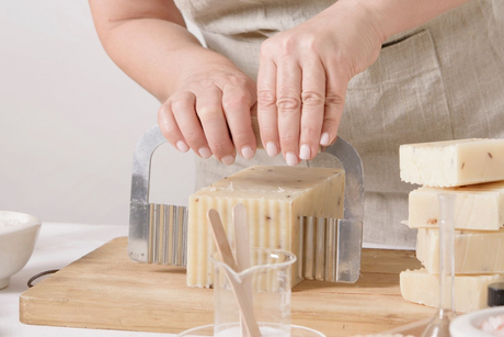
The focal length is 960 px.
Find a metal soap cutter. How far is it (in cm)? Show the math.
Pixel: (315, 237)
Edge pixels: (130, 211), (361, 231)
Span in pixels = √((361 - 130)² + (231 - 211)²) = 232 px
Actual span ≈ 18.3 cm
Distance = focal length × actual span / span in pixels = 960 × 18.3 / 232 = 75.7 cm
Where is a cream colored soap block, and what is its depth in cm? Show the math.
Pixel: (263, 210)
Edge pixels: (187, 240), (344, 177)
Span in pixels = √((344 - 187)² + (240 - 177)²) = 169 px
Actual span ≈ 13.1 cm
Distance = focal length × actual span / span in pixels = 960 × 13.1 / 169 = 74.4 cm
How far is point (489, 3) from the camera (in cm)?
93.3
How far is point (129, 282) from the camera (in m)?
0.754
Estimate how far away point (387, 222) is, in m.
1.009
